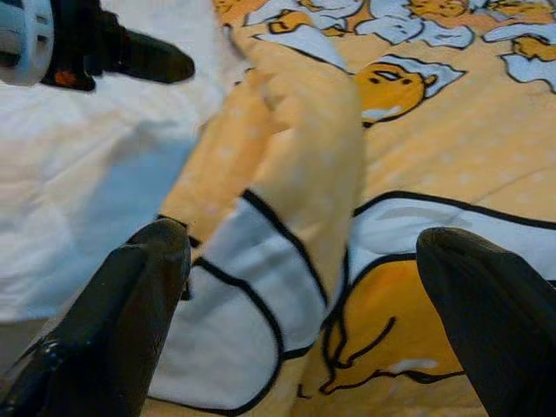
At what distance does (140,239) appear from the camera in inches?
3.35

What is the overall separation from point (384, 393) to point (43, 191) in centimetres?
30.4

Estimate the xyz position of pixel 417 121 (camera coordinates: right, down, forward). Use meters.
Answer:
(0.127, -0.071, 0.302)

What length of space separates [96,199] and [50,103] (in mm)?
131

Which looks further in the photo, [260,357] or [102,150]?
[102,150]

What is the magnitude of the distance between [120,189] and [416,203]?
223mm

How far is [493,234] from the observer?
0.234 meters

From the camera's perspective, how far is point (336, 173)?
23.5 centimetres

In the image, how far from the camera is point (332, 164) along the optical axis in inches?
9.17

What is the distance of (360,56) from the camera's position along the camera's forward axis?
41.8 centimetres

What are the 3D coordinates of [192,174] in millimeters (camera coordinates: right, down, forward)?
(-55, -20, 244)

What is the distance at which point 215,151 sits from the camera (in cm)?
24.8

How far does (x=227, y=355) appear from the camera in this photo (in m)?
0.199

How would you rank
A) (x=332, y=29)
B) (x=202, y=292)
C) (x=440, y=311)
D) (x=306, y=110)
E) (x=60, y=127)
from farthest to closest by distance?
(x=332, y=29)
(x=60, y=127)
(x=306, y=110)
(x=202, y=292)
(x=440, y=311)

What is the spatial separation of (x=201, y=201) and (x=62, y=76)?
11.9 centimetres

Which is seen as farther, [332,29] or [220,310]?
[332,29]

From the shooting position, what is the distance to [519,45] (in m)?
0.407

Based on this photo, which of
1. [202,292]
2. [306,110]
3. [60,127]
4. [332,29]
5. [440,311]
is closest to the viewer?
[440,311]

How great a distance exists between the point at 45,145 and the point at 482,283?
0.327 m

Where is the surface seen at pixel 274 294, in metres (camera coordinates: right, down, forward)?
(0.001, 0.053, 0.204)

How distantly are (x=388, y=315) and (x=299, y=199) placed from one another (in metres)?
0.104

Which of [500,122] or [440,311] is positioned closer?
[440,311]

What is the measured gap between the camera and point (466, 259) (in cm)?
7.8
